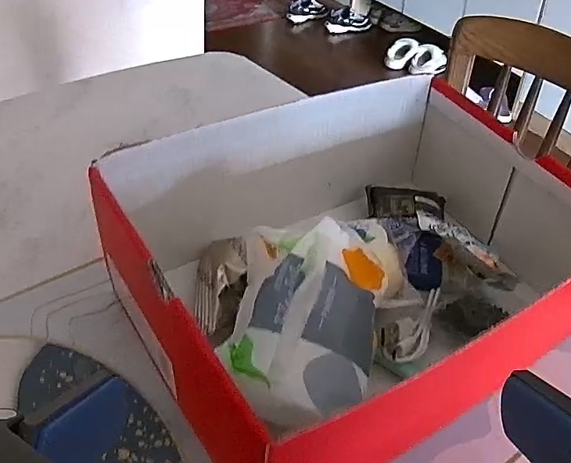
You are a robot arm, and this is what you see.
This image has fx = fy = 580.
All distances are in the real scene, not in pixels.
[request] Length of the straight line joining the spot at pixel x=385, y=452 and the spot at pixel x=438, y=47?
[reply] 2384 mm
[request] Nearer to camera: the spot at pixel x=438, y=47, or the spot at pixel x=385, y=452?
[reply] the spot at pixel x=385, y=452
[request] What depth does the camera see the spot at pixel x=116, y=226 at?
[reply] 315 mm
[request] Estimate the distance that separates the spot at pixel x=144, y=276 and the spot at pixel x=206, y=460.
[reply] 112 mm
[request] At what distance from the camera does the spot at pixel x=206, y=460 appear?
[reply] 315 mm
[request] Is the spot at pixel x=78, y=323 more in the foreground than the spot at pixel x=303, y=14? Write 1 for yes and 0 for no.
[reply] 1
